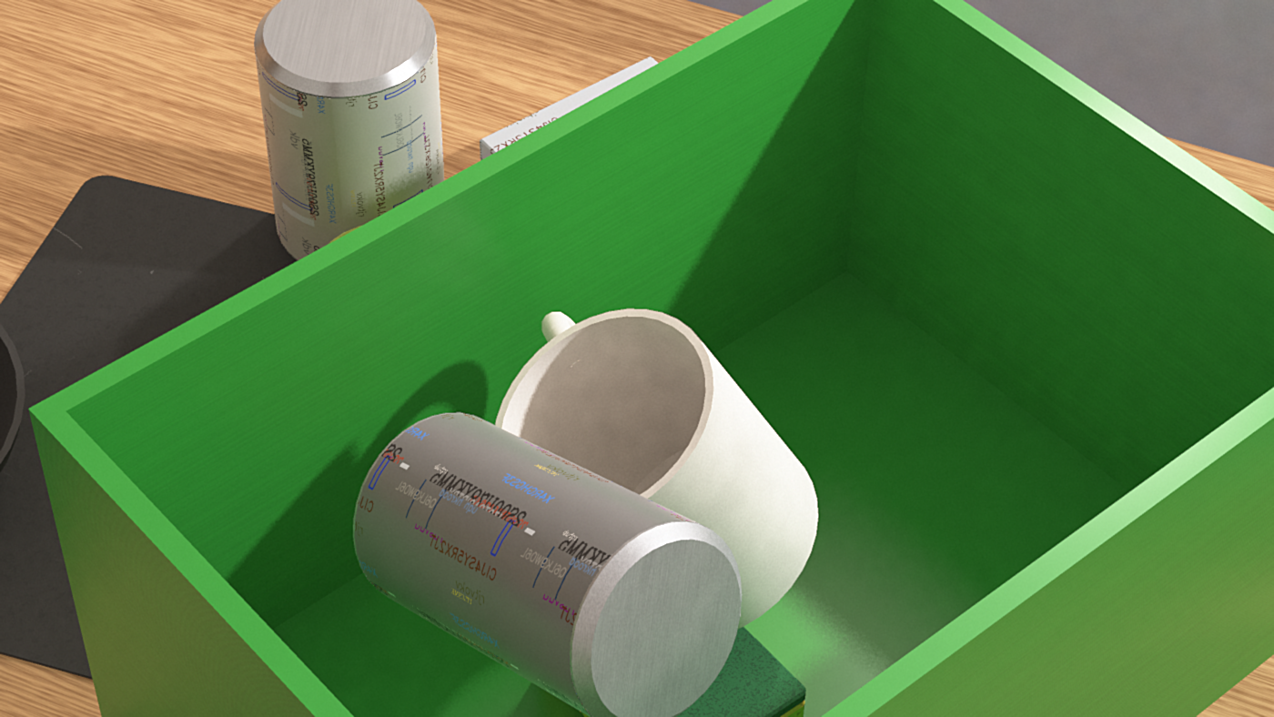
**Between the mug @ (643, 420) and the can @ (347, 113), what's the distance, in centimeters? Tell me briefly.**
It's about 19.2 centimetres.

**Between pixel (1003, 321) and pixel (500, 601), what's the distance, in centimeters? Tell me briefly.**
It's about 34.0 centimetres.

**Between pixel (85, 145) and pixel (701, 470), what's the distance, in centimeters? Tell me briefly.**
It's about 43.4 centimetres.

